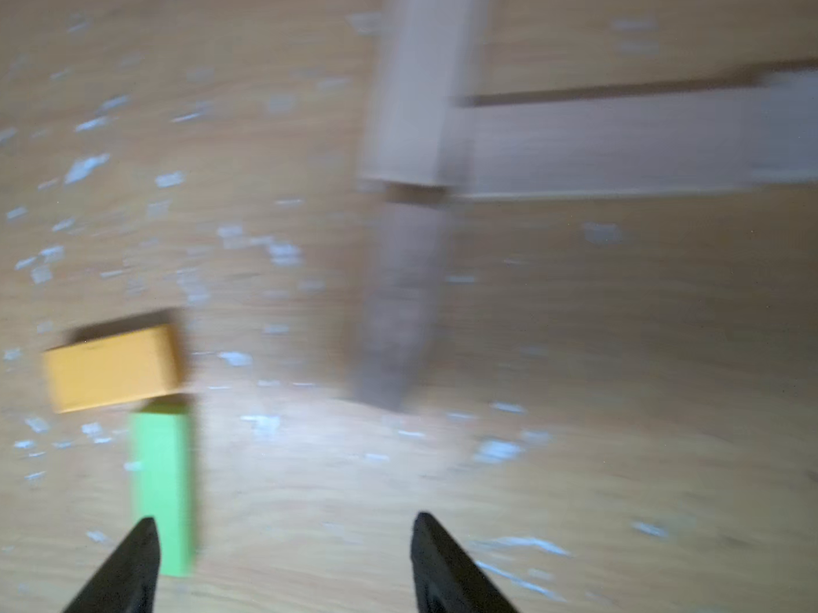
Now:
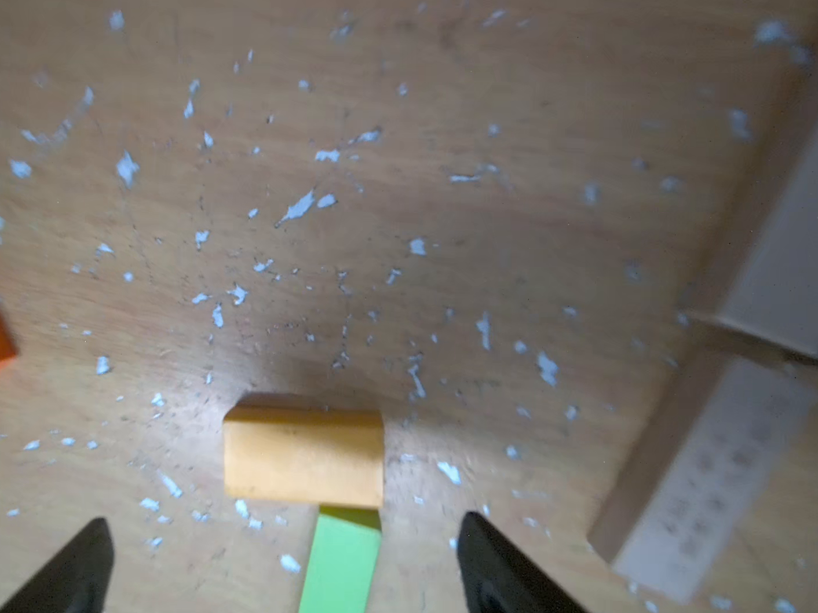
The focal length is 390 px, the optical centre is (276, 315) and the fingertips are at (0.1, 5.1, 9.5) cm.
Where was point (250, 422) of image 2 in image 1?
[63, 348]
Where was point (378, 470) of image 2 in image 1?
[167, 364]
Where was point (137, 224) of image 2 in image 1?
out of view
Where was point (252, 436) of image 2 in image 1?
[66, 359]
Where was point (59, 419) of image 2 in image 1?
out of view
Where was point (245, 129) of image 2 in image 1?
[27, 120]
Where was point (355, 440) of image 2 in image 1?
[143, 342]
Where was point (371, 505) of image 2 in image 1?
[166, 393]
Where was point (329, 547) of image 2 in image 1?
[144, 438]
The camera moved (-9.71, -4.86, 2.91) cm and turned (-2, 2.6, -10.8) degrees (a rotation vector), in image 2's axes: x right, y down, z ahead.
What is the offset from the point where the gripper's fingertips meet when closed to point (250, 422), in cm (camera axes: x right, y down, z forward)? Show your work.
Match in image 1: (63, 348)
Lens distortion: small
With the camera's turn undone = (63, 348) rotated by (2, -2.6, 10.8) degrees = (38, 292)
Shift in x = 38 - 250 = -212 px
Pixels from centre = 38 - 276 = -238 px
Depth = (focal length · move right - pixels from centre · move ahead) / shift = (390 · (-9.71) - (-238) · 2.91) / (-212) = (-3786.9 - (-692.58)) / (-212) = -3094.32 / (-212) = 14.6 cm
Right of the camera ≈ -1.0 cm
Down from the camera ≈ 3.8 cm
Offset = (right, down, depth) - fingertips = (-1.0, 3.8, 14.6) - (0.1, 5.1, 9.5) = (-1.1, -1.3, 5.1) cm
Between the fingers? no
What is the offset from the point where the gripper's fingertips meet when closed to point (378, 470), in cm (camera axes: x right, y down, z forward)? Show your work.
Match in image 1: (167, 364)
Lens distortion: small
With the camera's turn undone = (167, 364) rotated by (2, -2.6, 10.8) degrees = (142, 328)
Shift in x = 142 - 378 = -236 px
Pixels from centre = 142 - 276 = -134 px
Depth = (focal length · move right - pixels from centre · move ahead) / shift = (390 · (-9.71) - (-134) · 2.91) / (-236) = (-3786.9 - (-389.94)) / (-236) = -3396.96 / (-236) = 14.4 cm
Right of the camera ≈ 3.8 cm
Down from the camera ≈ 5.4 cm
Offset = (right, down, depth) - fingertips = (3.8, 5.4, 14.4) - (0.1, 5.1, 9.5) = (3.7, 0.3, 4.9) cm
Between the fingers? no
